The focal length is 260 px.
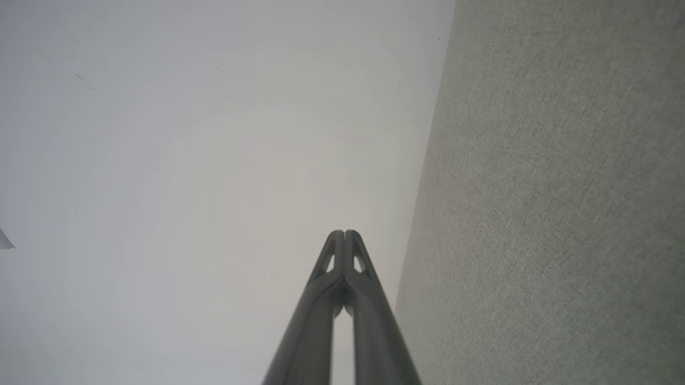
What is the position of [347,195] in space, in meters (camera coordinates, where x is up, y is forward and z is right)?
(-0.008, 0.628, 0.013)

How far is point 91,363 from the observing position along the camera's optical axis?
0.758 metres

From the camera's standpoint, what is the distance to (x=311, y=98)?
525 mm

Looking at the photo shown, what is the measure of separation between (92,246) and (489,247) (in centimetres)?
77.1

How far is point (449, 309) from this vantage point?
0.276 meters

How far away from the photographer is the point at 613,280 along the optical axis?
4.58 inches

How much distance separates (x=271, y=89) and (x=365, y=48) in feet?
0.641

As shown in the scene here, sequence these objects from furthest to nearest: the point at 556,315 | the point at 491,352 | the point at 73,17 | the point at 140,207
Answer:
1. the point at 140,207
2. the point at 73,17
3. the point at 491,352
4. the point at 556,315

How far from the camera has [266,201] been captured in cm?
61.3

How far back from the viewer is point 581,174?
0.132 meters

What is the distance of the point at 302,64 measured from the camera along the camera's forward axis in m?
0.496

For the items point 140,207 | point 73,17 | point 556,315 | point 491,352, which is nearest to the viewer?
point 556,315

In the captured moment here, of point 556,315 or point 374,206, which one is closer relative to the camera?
point 556,315

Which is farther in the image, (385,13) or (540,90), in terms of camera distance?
(385,13)

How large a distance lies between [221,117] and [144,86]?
14.3 cm

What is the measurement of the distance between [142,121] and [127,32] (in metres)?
0.154

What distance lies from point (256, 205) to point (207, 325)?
0.438 meters

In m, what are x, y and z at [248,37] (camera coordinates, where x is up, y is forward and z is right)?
(0.281, 0.469, -0.168)

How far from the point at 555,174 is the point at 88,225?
0.790 m

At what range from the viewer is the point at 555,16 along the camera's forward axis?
0.479ft

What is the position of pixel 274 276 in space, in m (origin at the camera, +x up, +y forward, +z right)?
(-0.227, 0.710, -0.180)

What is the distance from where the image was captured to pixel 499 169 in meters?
0.196

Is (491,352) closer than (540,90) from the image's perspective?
No
